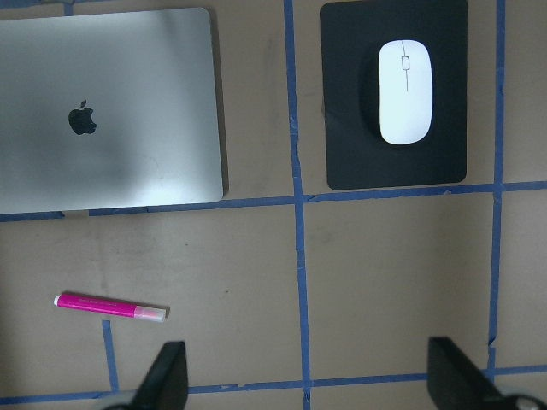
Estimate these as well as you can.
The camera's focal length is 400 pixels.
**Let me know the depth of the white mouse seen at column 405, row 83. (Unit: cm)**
Roughly 42.5 centimeters

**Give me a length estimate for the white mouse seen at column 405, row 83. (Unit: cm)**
Roughly 11.0 centimeters

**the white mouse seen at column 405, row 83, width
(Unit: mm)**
Roughly 58 millimeters

